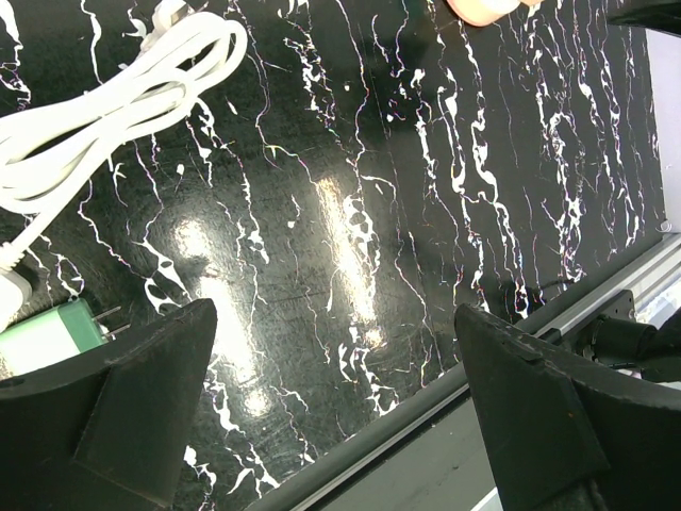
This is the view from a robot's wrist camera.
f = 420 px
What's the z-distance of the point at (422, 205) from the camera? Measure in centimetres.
39.8 centimetres
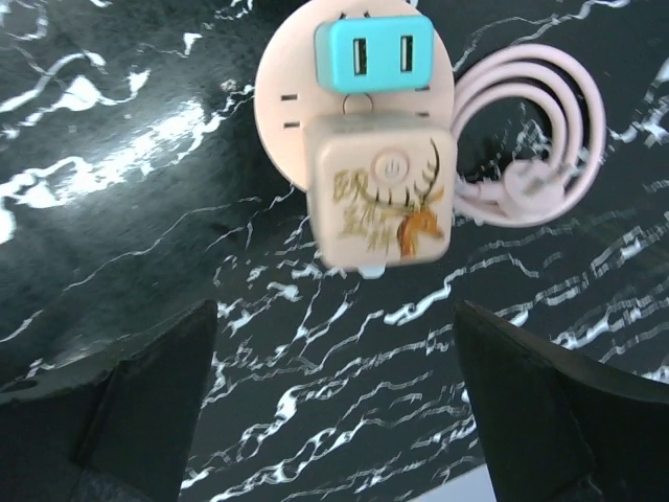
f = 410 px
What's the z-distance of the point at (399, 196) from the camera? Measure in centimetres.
16.3 centimetres
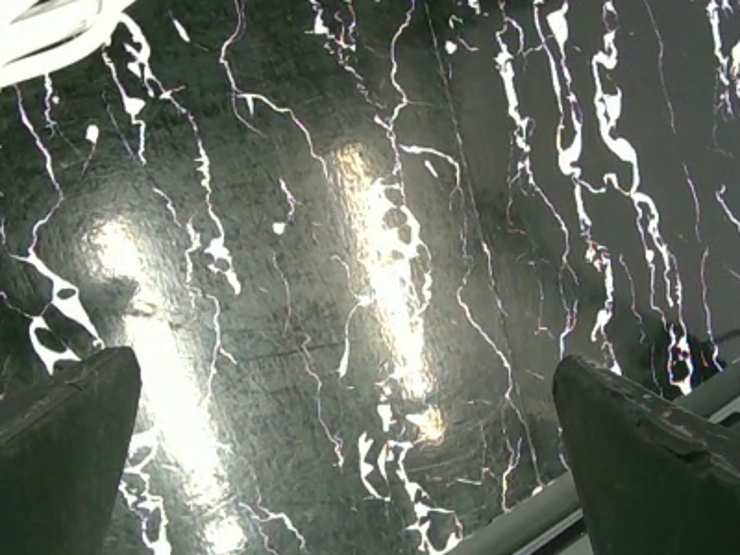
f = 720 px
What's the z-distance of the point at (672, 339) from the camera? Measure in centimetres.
48.0 centimetres
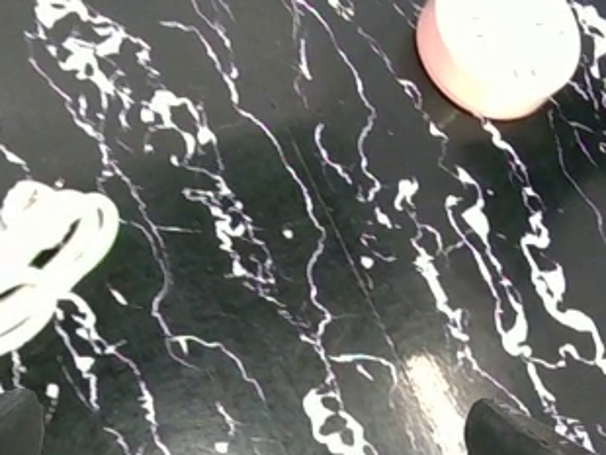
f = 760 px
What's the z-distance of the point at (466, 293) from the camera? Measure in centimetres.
45.7 centimetres
